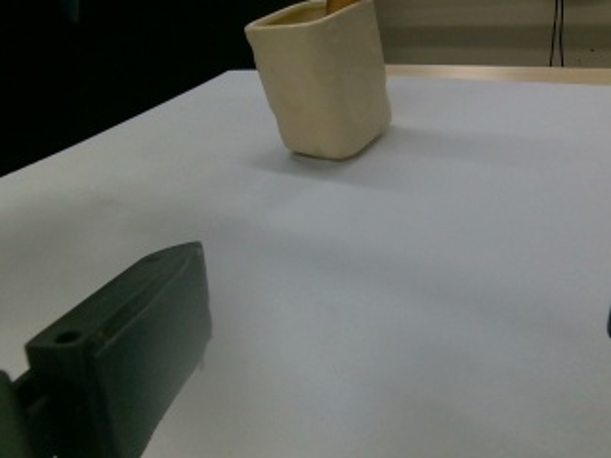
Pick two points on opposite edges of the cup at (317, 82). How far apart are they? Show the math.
Physical span ≈ 9.6 cm
Edges: (267, 98), (382, 62)
Span in pixels = √((382 − 267)² + (98 − 62)²) = 121 px
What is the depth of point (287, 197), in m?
0.32
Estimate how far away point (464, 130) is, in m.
0.35
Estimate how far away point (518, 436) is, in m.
0.15
